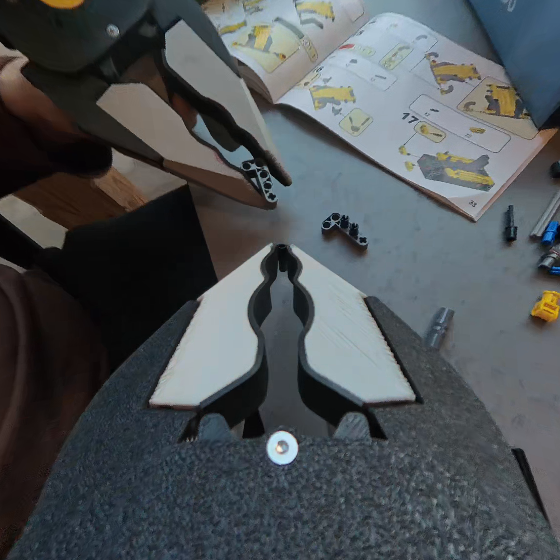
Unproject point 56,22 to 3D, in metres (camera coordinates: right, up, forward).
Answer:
(-0.106, 0.123, 0.128)

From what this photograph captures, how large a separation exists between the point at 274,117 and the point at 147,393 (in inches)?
9.12

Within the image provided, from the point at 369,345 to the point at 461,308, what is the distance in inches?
4.18

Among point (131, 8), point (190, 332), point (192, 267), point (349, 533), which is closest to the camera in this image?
point (349, 533)

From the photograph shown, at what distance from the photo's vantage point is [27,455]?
196 millimetres

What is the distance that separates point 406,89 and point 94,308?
0.366 meters

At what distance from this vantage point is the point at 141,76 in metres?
0.159

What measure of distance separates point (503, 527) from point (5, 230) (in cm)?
54.4

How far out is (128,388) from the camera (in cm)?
6.8

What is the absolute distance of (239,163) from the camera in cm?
21.7

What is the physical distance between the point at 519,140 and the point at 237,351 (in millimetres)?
230

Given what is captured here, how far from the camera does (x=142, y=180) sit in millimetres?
1180

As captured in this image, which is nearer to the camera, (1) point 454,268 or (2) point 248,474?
(2) point 248,474

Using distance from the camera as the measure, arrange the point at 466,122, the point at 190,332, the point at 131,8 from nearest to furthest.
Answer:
1. the point at 190,332
2. the point at 131,8
3. the point at 466,122

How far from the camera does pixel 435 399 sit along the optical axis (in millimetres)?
64

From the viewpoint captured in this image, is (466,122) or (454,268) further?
(466,122)

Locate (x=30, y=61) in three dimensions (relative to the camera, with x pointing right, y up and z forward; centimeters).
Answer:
(-11.9, 10.4, 12.9)

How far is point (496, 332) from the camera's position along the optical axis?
14.4 cm

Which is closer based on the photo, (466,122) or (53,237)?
(466,122)

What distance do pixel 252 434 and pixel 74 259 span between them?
12.65 inches

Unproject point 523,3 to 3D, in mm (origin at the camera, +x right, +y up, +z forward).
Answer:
(161, 183, 172)

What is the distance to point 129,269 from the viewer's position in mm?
320

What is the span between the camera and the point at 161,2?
141mm
